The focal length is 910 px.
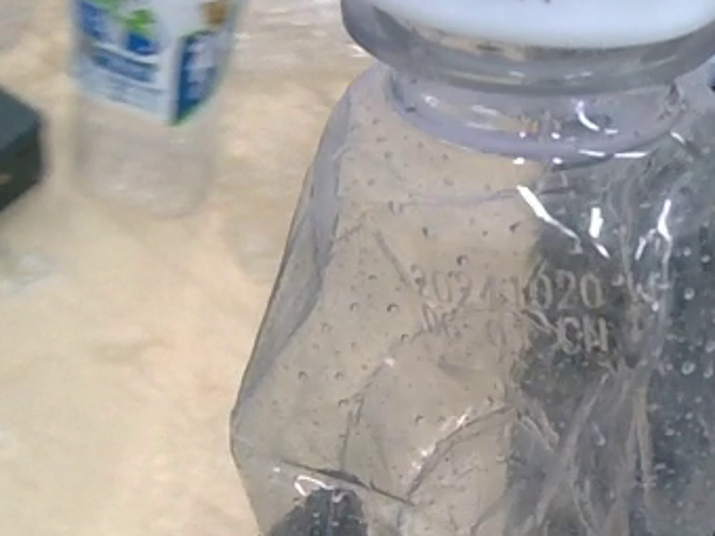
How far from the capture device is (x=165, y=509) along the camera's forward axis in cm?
40.6

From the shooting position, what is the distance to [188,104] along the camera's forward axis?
0.43 meters

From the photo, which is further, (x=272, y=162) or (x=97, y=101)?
(x=272, y=162)

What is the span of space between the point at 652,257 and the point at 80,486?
1.205ft

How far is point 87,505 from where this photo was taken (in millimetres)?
400

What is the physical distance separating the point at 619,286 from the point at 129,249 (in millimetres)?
426

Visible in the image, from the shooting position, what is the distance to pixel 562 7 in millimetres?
72

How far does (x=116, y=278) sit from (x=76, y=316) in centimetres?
2.8

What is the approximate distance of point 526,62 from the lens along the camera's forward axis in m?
0.08

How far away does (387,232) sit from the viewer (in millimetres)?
83

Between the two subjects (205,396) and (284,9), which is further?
(284,9)

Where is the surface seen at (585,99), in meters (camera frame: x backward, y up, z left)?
(-0.077, 0.014, -0.020)

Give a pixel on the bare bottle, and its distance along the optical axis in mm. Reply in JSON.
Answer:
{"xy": [514, 440], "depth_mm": 79}

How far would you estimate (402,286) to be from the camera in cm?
8.2

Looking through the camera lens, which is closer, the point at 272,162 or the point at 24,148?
the point at 24,148

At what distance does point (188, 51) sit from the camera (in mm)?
408

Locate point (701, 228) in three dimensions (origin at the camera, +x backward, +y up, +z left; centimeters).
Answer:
(-8.1, 0.4, -3.2)
